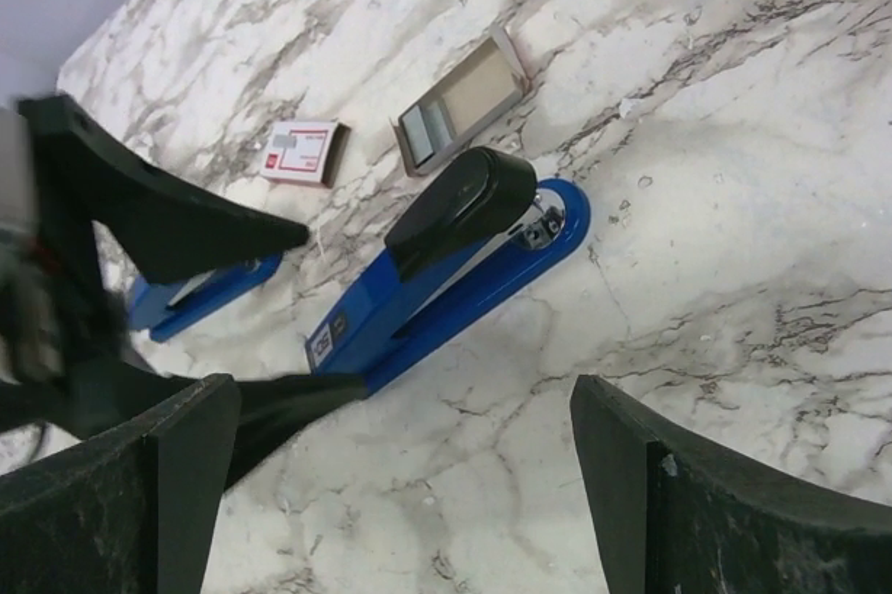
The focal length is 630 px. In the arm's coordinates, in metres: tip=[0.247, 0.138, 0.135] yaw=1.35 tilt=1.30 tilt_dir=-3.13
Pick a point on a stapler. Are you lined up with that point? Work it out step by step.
Stapler: at (491, 225)
Where the gripper would land, going straight down: (626, 442)
Gap right in the picture ≈ -0.023 m
Gap up in the picture ≈ 0.081 m
Picture right, in the arm's axes = (cos(yaw), sin(yaw)) = (cos(1.35), sin(1.35)) = (0.219, 0.976)
Picture up, in the arm's axes = (-sin(yaw), cos(yaw)) = (-0.976, 0.219)
Move = gap right · picture right + gap up · picture up = -0.023 · (0.219, 0.976) + 0.081 · (-0.976, 0.219) = (-0.084, -0.005) m
New position = tip + move = (0.247, 0.138) + (-0.084, -0.005) = (0.163, 0.133) m
Distance to move = √((-0.084)² + (-0.005)²) = 0.084 m
Lined up (within 0.02 m)? 0.084 ≥ 0.02, so no
